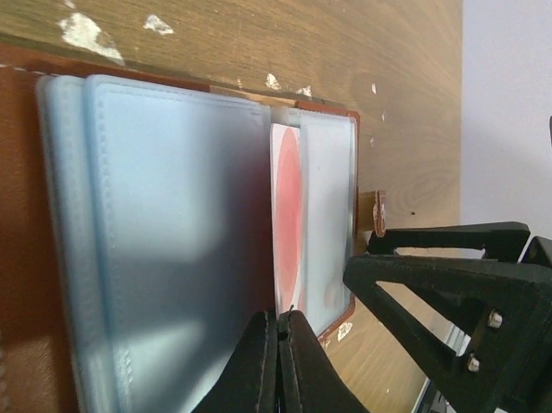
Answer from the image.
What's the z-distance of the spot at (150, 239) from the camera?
3.1 inches.
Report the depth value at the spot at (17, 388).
2.6 inches.
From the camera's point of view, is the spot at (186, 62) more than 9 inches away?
Nope.
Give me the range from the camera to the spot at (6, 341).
2.5 inches.
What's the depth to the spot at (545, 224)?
19.7 inches.
